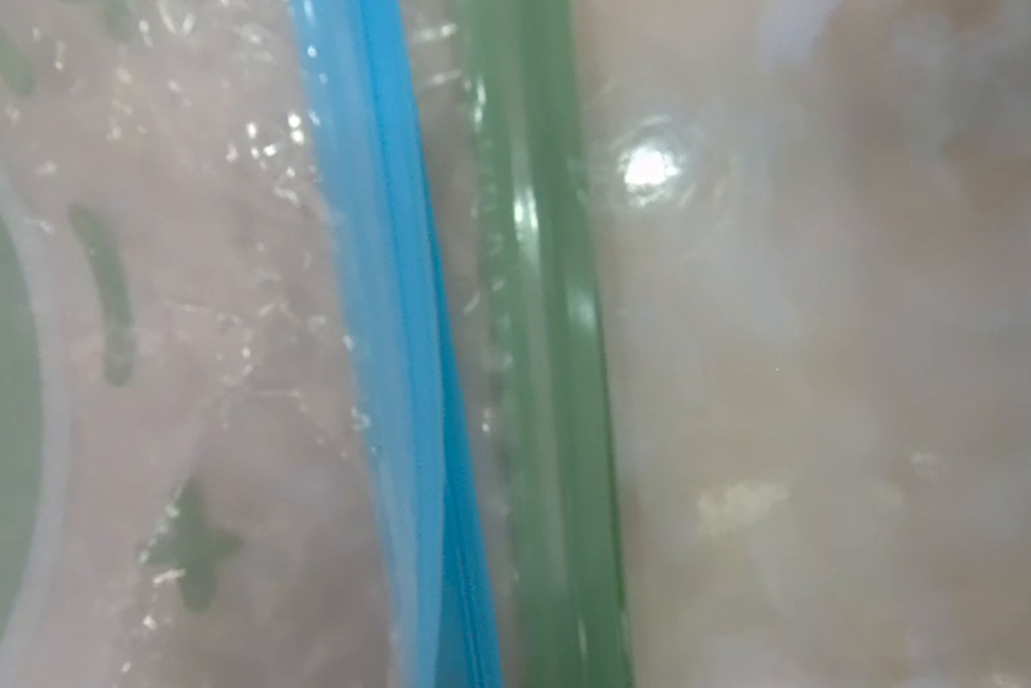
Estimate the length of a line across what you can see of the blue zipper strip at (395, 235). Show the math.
Actual size ~ 1.1 cm
Edges: (335, 245), (435, 229)
Size in pixels = sqrt((435 - 335)**2 + (245 - 229)**2) = 101 px
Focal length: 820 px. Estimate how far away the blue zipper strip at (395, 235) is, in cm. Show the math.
Depth = focal length * actual size / size in pixels = 820 * 1.1 / 101 = 8.9 cm
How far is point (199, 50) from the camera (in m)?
0.091
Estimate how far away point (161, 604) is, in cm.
9.8
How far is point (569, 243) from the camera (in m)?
0.091
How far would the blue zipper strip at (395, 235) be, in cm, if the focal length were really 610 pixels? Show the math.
Depth = focal length * actual size / size in pixels = 610 * 1.1 / 101 = 6.6 cm
